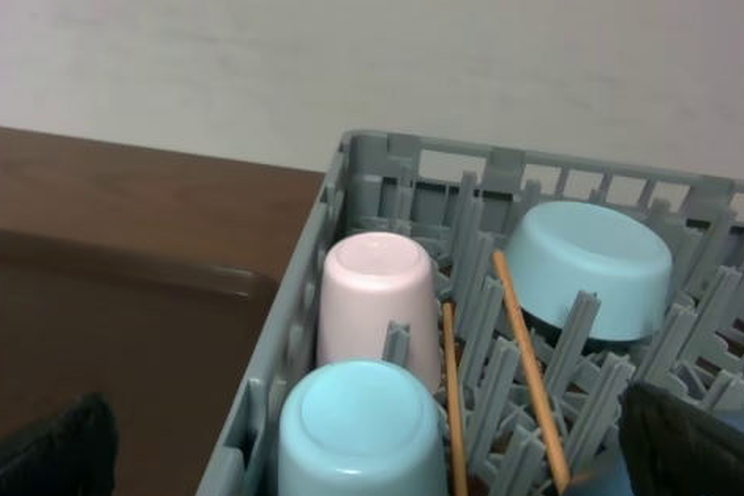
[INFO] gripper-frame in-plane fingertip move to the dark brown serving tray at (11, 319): left 9 inches and down 5 inches
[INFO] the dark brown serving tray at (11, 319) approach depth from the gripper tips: 9 inches
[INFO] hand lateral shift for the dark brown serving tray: left 9 inches
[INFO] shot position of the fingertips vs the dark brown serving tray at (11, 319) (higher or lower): lower
